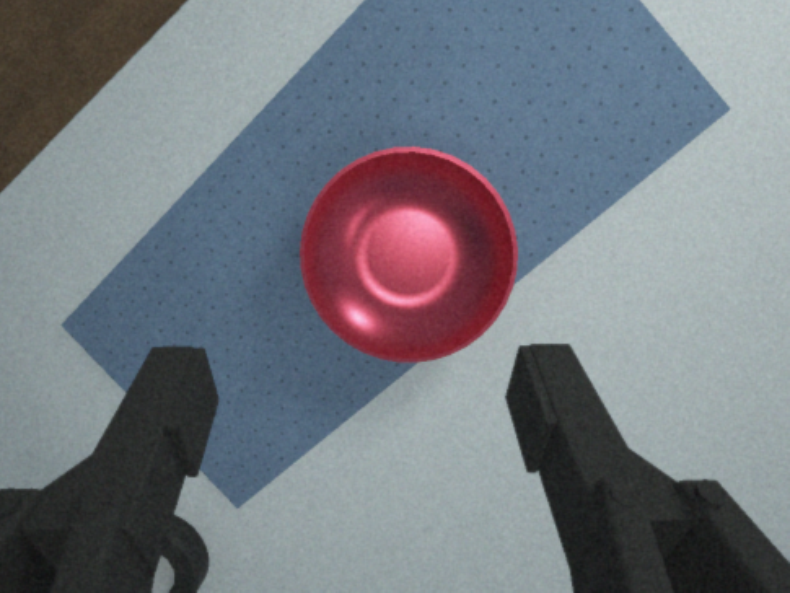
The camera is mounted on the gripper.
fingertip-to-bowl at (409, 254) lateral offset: right 33mm
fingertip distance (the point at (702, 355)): 335mm
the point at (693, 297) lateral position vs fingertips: right 231mm
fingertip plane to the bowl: 214mm
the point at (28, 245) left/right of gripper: left
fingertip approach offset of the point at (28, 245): 264mm
